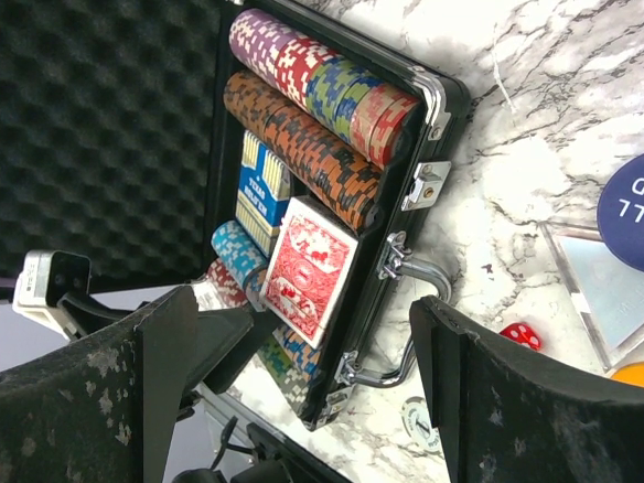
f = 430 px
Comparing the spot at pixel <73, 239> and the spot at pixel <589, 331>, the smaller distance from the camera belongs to the spot at pixel <589, 331>.
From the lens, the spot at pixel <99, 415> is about 8.6 cm away.
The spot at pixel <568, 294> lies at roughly 20.1 cm from the camera.
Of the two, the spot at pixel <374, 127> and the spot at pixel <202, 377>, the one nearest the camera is the spot at pixel <374, 127>.
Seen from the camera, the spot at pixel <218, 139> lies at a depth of 38.4 cm.
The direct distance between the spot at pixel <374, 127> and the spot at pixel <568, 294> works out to 12.2 cm.
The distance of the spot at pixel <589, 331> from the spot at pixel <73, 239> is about 41.5 cm.
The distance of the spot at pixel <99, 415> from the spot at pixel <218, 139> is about 32.6 cm.
